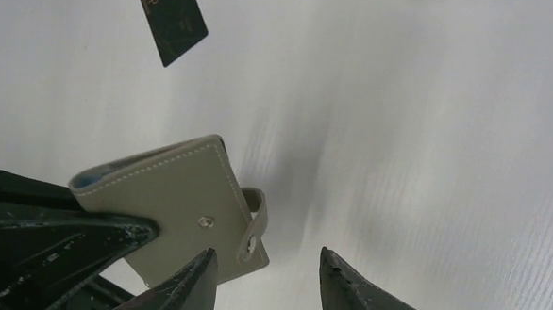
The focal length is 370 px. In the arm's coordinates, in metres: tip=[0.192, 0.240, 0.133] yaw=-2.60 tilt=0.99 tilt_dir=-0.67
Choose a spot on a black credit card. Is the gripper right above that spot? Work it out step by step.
Black credit card: at (171, 8)
Where the gripper would land: (350, 241)
Error right in the picture ≈ -0.160 m
Error up in the picture ≈ 0.200 m
Picture right, in the arm's axes = (cos(yaw), sin(yaw)) = (cos(-2.60), sin(-2.60)) = (-0.857, -0.516)
Picture up, in the arm's axes = (-sin(yaw), cos(yaw)) = (0.516, -0.857)
Move = error right × picture right + error up × picture up = -0.160 × (-0.857, -0.516) + 0.200 × (0.516, -0.857) = (0.240, -0.089) m
Target = tip + move = (0.192, 0.240) + (0.240, -0.089) = (0.432, 0.151) m
Distance to move = √(0.240² + (-0.089)²) = 0.256 m
Lined up (within 0.02 m)? 0.256 ≥ 0.02, so no
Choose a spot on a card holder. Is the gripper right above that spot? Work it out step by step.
Card holder: at (181, 186)
Where the gripper would land: (350, 241)
Error right in the picture ≈ -0.057 m
Error up in the picture ≈ 0.032 m
Picture right, in the arm's axes = (cos(yaw), sin(yaw)) = (cos(-2.60), sin(-2.60)) = (-0.857, -0.516)
Picture up, in the arm's axes = (-sin(yaw), cos(yaw)) = (0.516, -0.857)
Move = error right × picture right + error up × picture up = -0.057 × (-0.857, -0.516) + 0.032 × (0.516, -0.857) = (0.065, 0.002) m
Target = tip + move = (0.192, 0.240) + (0.065, 0.002) = (0.257, 0.242) m
Distance to move = √(0.065² + 0.002²) = 0.065 m
Lined up (within 0.02 m)? 0.065 ≥ 0.02, so no
